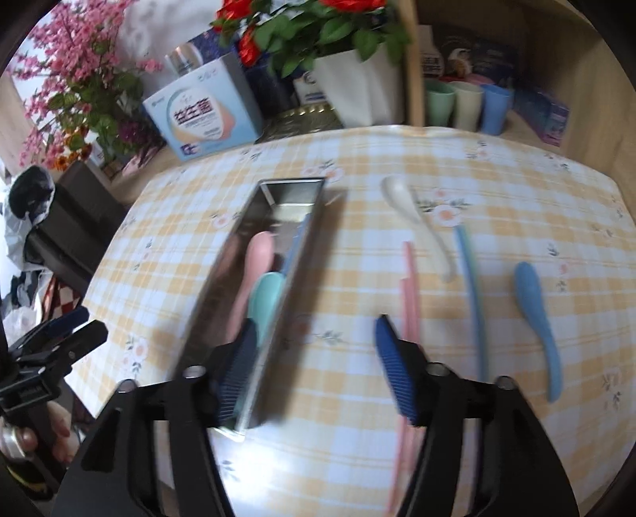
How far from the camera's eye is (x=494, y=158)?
0.296 meters

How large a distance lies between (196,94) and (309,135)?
301 millimetres

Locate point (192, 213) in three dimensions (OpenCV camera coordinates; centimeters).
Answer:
(-21.1, -8.8, 38.8)

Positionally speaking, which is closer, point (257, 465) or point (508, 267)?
point (257, 465)

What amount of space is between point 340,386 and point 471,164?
0.357m

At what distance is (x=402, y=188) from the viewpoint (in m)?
0.277

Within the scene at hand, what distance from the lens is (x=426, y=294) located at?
0.721ft

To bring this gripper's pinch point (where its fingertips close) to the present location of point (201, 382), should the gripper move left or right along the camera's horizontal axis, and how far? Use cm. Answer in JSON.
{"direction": "left", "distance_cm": 3.9}

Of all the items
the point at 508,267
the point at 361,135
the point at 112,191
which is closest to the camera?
the point at 508,267

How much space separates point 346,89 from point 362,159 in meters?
0.129

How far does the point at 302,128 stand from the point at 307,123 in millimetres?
25

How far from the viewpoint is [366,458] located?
6.04 inches

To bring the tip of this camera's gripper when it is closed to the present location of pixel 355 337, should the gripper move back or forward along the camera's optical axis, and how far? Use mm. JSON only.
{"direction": "forward", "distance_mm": 86}

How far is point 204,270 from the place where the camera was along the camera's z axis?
0.306 meters

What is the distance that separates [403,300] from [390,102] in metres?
0.345

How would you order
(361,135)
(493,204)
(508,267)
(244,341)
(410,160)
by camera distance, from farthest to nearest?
1. (361,135)
2. (410,160)
3. (493,204)
4. (508,267)
5. (244,341)

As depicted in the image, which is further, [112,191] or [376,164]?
[112,191]

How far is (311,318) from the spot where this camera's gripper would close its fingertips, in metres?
0.108

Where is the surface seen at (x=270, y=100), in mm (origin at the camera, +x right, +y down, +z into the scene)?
(-115, -440, 548)

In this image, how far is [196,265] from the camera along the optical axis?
31.5cm

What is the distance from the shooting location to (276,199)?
0.332 m

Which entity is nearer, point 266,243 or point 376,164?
point 266,243

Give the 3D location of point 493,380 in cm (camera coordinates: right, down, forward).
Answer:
(16.0, 10.3, 15.7)

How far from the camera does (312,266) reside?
26.9 cm

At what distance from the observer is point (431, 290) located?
0.723ft

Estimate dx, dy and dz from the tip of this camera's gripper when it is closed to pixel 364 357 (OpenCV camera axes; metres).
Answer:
(0.043, 0.046, 0.075)

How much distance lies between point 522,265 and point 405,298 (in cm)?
13.3
